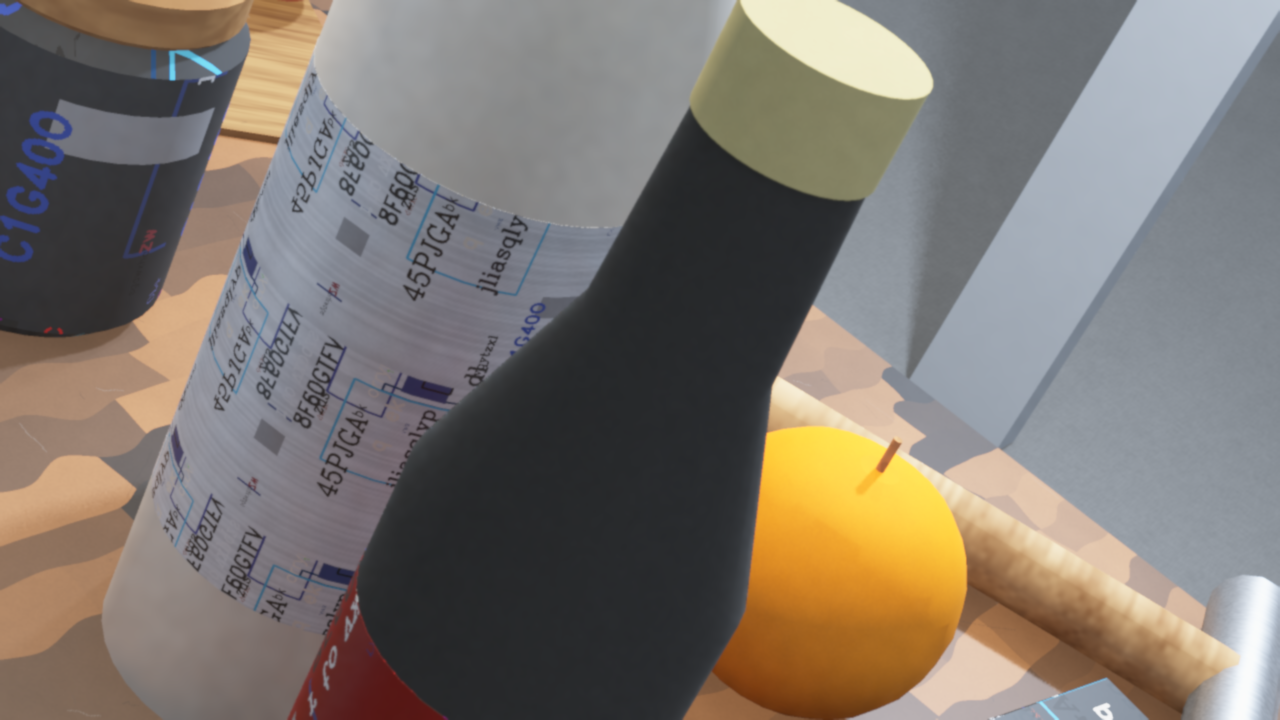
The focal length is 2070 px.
1. The spot at pixel (972, 557) farther than the spot at pixel (66, 174) by, in m? Roughly is fine. Leave out the unit.
0.11
2. The spot at pixel (320, 503) farther than the spot at pixel (516, 389) by, in m? Roughly is fine. Leave out the unit.
0.11
3. The spot at pixel (589, 99) farther than the spot at pixel (691, 582) by, in m? Roughly is fine. Leave out the unit.
0.06
4. Depth of the spot at pixel (997, 348) from the viewer, in m? Roughly is fine. Leave out the unit.
2.04
5. Could you work out the distance between the spot at pixel (516, 389) and the spot at pixel (589, 99), in m? Roughly is fine. Leave out the unit.
0.08
